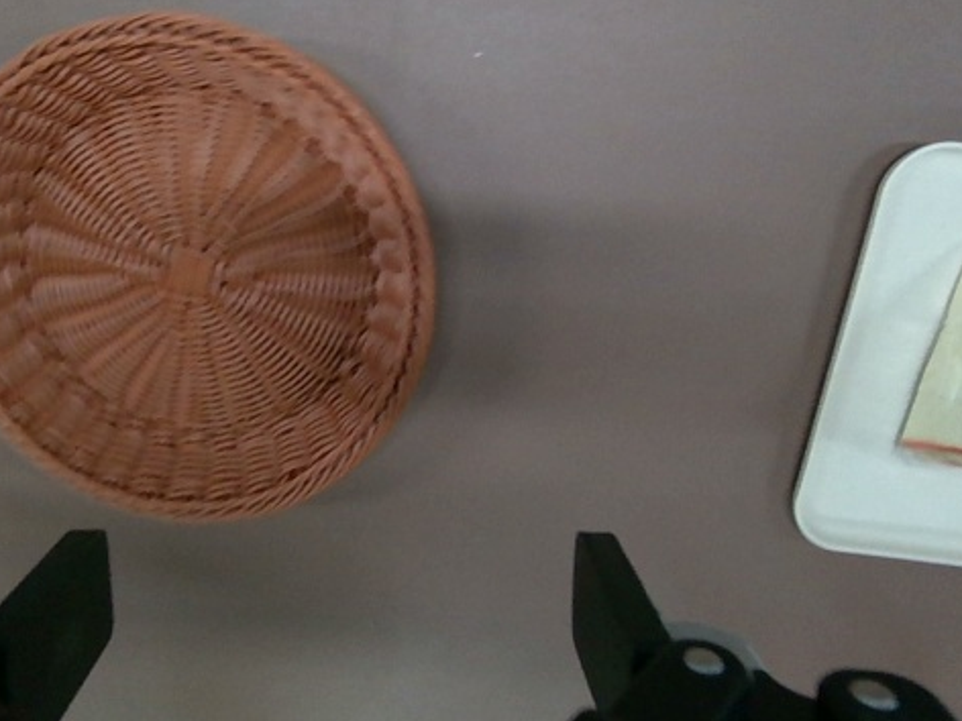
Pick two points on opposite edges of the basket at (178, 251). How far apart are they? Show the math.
Physical size ≈ 29.1 cm
Opposite edges: (178, 15), (178, 518)
Size in pixels = 518 − 15 = 503 px
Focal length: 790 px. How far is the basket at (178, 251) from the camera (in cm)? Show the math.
Distance from the camera = focal length × physical size ÷ size in pixels = 790 × 29.1 ÷ 503 = 45.7 cm
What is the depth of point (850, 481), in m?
0.509
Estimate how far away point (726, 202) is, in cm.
47.1
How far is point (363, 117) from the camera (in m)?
0.413
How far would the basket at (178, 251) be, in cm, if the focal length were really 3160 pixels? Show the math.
Distance from the camera = focal length × physical size ÷ size in pixels = 3160 × 29.1 ÷ 503 = 182.8 cm
